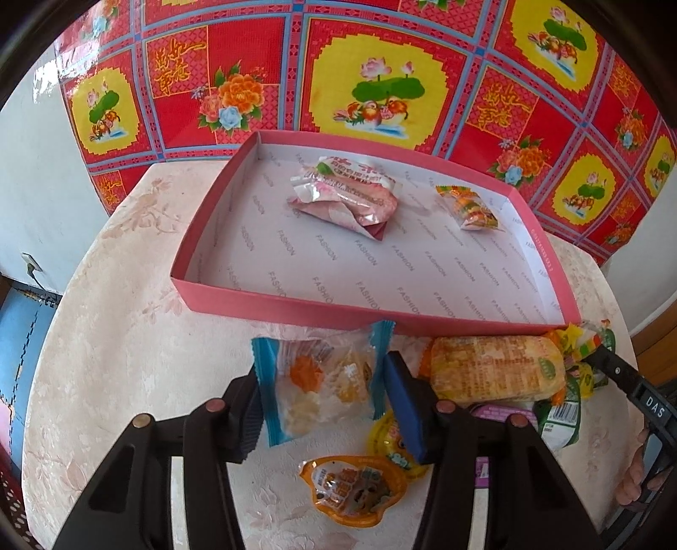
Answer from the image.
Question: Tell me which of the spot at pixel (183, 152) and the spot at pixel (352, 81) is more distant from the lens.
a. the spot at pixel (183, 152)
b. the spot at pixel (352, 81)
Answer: a

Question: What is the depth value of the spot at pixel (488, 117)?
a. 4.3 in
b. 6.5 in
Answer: b

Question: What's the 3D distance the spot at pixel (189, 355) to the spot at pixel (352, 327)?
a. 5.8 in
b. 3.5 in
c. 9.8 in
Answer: b

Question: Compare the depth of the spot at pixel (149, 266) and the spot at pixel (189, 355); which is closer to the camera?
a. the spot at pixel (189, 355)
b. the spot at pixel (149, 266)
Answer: a

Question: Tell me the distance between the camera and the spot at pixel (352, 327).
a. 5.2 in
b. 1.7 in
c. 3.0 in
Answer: a

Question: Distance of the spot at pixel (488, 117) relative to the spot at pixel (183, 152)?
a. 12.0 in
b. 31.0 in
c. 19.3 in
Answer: a

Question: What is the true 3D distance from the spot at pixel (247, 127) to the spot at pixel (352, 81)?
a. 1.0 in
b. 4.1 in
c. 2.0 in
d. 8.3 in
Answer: b

